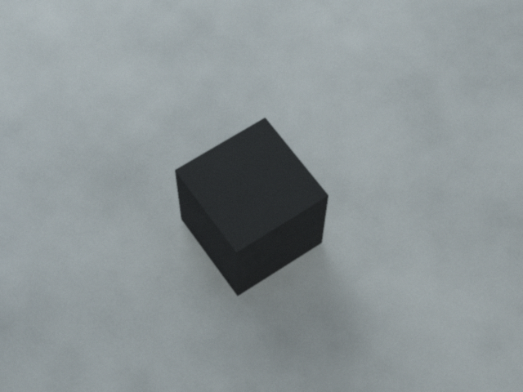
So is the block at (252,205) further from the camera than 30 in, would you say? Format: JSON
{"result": false}

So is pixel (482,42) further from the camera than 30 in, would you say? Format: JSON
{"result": false}

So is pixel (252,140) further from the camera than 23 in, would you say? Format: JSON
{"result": false}

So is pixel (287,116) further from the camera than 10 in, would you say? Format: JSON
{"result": true}

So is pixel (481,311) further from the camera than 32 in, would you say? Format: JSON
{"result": false}

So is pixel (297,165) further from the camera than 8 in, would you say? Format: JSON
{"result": true}

